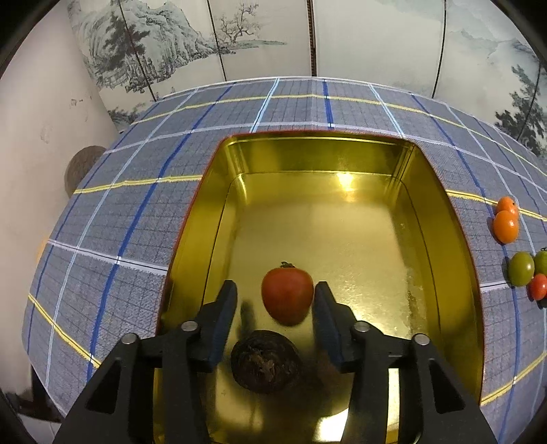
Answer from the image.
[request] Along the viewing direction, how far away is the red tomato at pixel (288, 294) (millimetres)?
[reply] 112 mm from the camera.
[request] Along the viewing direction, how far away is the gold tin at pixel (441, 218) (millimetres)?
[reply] 118 mm from the camera.
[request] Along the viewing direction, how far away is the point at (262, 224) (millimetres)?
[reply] 170 mm from the camera.
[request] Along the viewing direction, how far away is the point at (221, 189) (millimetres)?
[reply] 168 mm from the camera.
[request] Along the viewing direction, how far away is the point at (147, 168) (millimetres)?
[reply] 244 mm from the camera.
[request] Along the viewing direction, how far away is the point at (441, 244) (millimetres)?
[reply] 118 mm from the camera.
